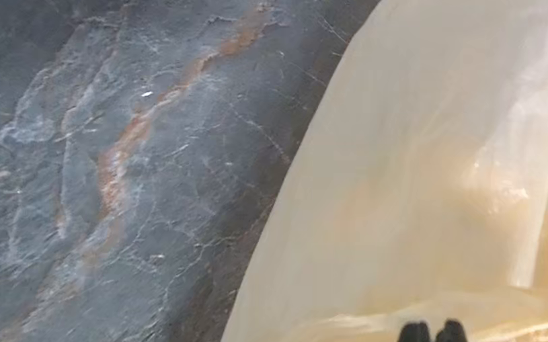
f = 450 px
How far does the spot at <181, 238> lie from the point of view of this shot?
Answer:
186 mm
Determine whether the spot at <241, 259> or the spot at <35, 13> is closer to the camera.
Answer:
the spot at <35, 13>
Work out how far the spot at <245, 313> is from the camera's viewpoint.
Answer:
193 mm
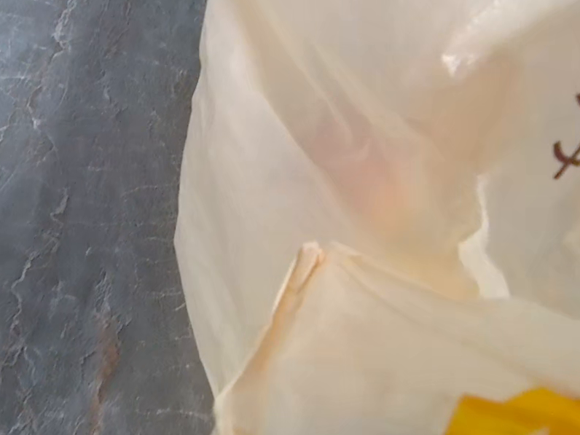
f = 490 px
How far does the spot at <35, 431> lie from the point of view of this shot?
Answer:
176 mm
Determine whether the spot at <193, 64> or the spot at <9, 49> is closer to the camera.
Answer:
the spot at <9, 49>
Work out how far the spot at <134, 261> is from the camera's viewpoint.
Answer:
214 mm
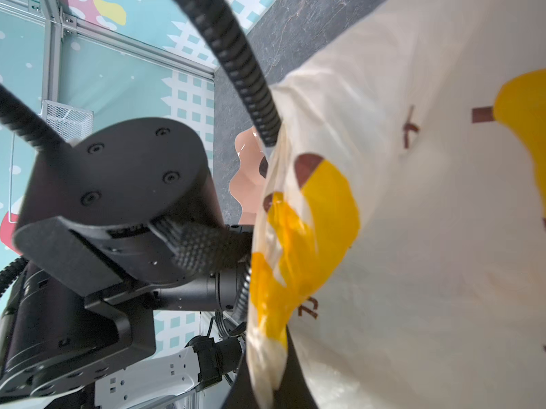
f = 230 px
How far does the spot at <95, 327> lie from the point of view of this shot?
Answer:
132 mm
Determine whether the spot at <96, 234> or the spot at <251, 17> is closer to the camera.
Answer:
the spot at <96, 234>
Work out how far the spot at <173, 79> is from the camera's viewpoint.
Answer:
750 mm
